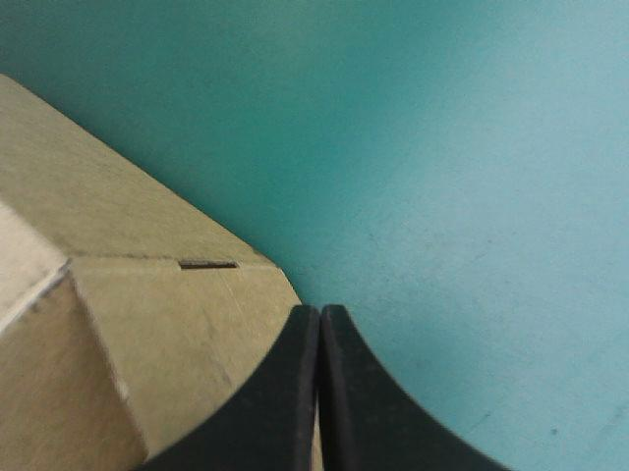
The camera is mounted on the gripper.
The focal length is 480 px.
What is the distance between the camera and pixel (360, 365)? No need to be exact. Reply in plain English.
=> I'd say 9 centimetres.
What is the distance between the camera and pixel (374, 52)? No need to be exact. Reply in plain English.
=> I'd say 37 centimetres.
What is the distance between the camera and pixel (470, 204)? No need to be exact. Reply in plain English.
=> I'd say 33 centimetres.
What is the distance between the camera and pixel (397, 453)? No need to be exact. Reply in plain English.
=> I'd say 6 centimetres.
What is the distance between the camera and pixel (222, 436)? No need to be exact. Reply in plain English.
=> I'd say 7 centimetres.
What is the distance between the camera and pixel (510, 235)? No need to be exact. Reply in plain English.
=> I'd say 32 centimetres.
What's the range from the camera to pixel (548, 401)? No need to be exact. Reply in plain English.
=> Estimated at 29 centimetres.
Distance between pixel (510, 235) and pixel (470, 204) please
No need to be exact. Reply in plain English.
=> Best guess: 3 centimetres.
